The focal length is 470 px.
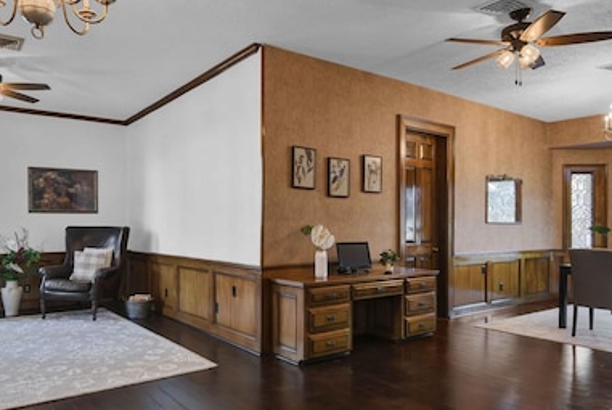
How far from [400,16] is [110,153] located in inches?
210

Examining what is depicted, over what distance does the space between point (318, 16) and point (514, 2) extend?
1490mm

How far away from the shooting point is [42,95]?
6.23 m

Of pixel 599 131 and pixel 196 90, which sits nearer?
pixel 196 90

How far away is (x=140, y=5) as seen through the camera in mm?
3712

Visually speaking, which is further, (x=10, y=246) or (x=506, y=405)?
(x=10, y=246)

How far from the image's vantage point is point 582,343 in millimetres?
4889

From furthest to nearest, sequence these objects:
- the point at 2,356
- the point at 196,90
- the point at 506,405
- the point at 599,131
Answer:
the point at 599,131, the point at 196,90, the point at 2,356, the point at 506,405

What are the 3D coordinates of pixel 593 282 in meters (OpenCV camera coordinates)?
(3.09, 0.84, 5.20)

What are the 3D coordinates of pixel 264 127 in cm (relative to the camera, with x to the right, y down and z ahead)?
(-41, -72, 453)

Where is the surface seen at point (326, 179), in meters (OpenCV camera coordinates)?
(0.21, -0.26, 5.02)

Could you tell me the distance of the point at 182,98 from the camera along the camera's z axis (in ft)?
19.6

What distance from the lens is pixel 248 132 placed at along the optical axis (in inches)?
186

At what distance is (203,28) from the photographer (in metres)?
4.16

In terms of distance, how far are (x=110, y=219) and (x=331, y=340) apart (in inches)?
190

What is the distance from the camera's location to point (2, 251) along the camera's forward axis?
649 centimetres

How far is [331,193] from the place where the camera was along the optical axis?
5.06 meters

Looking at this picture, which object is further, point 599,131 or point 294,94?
point 599,131

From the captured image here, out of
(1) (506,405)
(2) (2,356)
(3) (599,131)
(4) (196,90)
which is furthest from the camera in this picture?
(3) (599,131)

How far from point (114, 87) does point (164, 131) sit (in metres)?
0.85

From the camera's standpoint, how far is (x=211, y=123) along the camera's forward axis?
5369mm

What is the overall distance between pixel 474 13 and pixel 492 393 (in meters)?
2.95

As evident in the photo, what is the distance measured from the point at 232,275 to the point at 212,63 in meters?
2.25
